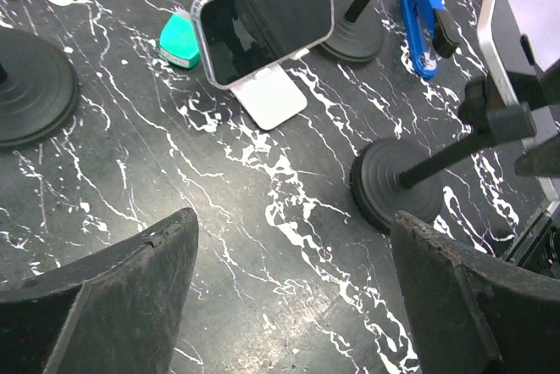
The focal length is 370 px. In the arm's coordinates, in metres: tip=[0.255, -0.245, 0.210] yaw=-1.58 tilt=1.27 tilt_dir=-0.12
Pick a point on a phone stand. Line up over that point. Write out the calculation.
Phone stand: pixel (13, 81)
Going straight down, the gripper lands at: (216, 270)
Gap right in the image ≈ -0.181 m
Gap up in the image ≈ 0.139 m
Image right, in the arm's axes = (cos(yaw), sin(yaw)) = (cos(-1.58), sin(-1.58)) = (-0.009, -1.000)
Image up, in the arm's axes = (-sin(yaw), cos(yaw)) = (1.000, -0.009)
Move = gap right * image right + gap up * image up = -0.181 * (-0.009, -1.000) + 0.139 * (1.000, -0.009) = (0.141, 0.180) m
Target = tip + move = (0.255, -0.245) + (0.141, 0.180) = (0.396, -0.065) m
Distance to move = sqrt(0.141^2 + 0.180^2) = 0.229 m
Lined up before moving (within 0.02 m)? 0.229 >= 0.02, so no
